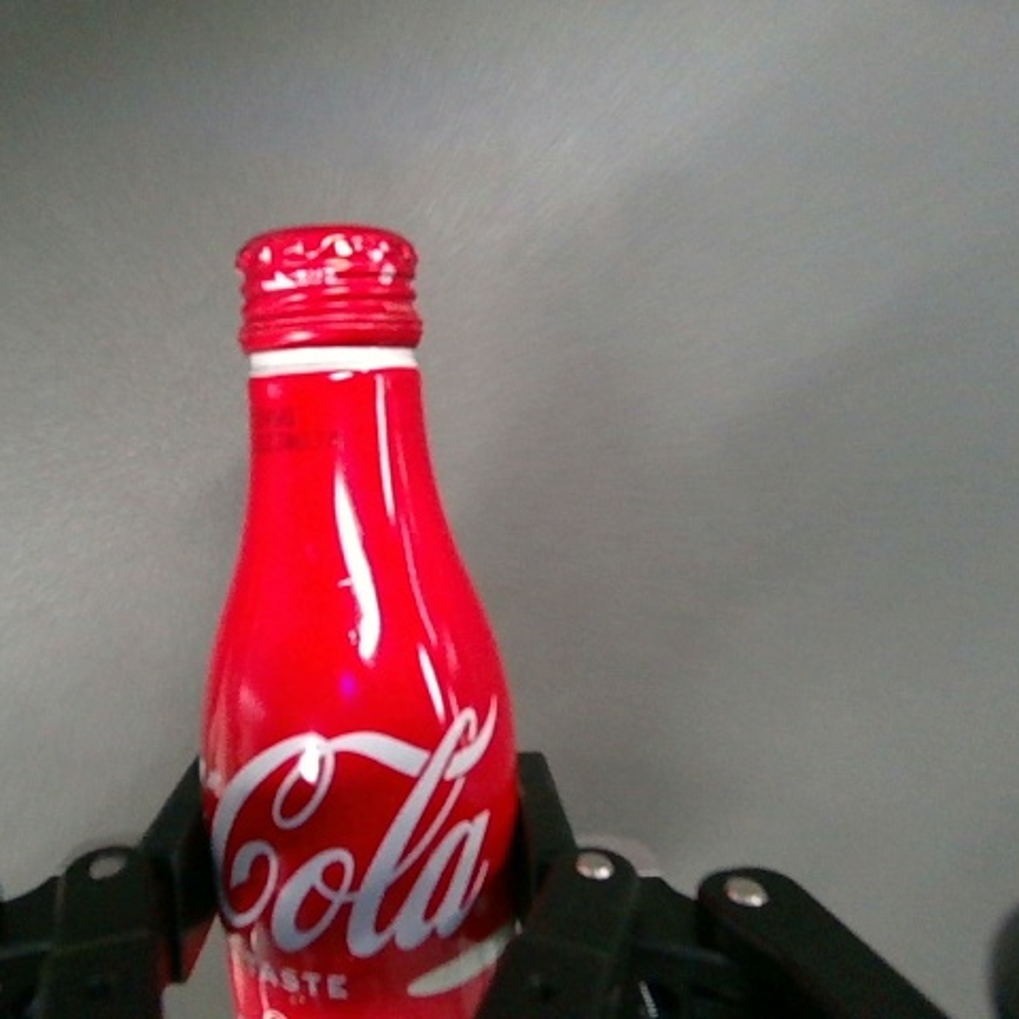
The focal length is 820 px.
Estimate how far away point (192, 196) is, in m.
0.22
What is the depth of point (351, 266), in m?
0.12
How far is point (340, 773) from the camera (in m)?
0.11
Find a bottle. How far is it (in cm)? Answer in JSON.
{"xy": [357, 744], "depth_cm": 11.2}
